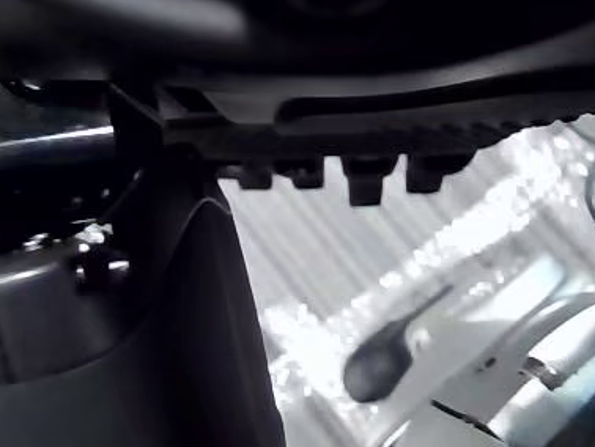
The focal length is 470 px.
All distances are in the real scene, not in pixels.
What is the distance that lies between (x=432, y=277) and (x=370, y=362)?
0.130 m

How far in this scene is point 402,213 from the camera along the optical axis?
59.0 cm

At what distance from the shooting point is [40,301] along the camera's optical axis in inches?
1.88

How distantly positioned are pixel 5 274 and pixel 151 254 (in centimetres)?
1.5

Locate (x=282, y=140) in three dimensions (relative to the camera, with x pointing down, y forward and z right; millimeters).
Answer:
(-11, 63, -2)

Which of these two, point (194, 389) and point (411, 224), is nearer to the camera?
point (194, 389)

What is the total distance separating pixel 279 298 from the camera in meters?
0.599

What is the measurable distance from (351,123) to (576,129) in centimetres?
62.0

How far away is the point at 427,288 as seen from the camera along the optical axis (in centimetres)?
59.3

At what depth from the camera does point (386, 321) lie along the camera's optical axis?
594 mm

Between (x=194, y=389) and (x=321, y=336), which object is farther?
(x=321, y=336)

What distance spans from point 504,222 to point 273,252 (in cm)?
28.4

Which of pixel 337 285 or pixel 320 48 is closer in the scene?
pixel 320 48

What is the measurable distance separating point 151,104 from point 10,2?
0.017m

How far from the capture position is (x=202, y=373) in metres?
0.062

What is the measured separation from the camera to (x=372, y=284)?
59.5 cm

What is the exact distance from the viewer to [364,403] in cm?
59.4

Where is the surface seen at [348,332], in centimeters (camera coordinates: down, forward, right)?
(13.8, 59.8, 6.4)

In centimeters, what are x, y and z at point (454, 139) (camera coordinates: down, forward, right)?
(-1.1, 6.4, 2.1)

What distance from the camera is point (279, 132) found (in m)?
0.061

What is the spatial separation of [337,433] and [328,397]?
0.045 meters
